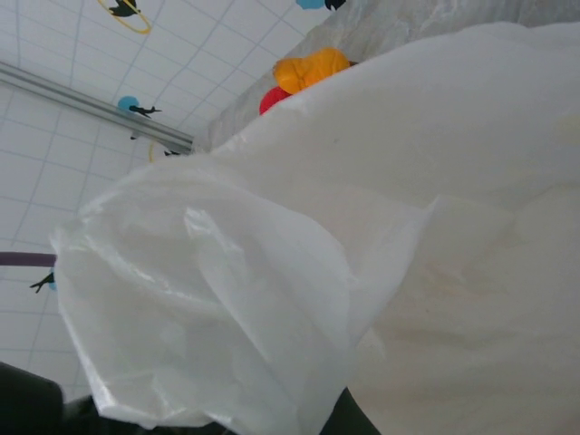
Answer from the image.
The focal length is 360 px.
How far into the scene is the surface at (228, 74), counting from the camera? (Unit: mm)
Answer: The surface at (228, 74) sits about 676 millimeters away.
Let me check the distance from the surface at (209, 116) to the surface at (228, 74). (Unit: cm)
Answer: Close to 16.6 centimeters.
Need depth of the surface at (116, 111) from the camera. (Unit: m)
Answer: Looks like 0.824 meters.
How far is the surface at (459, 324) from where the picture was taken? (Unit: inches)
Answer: Around 8.4 inches.
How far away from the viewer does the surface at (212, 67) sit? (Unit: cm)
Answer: Maybe 66.1 centimeters.
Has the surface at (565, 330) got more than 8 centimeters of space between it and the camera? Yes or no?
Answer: Yes
